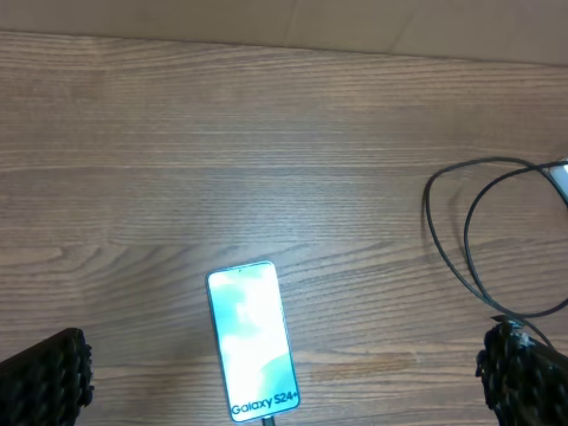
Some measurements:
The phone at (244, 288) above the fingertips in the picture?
yes
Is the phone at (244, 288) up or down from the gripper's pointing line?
down
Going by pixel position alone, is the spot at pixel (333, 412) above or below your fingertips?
below
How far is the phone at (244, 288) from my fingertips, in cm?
33.2 cm
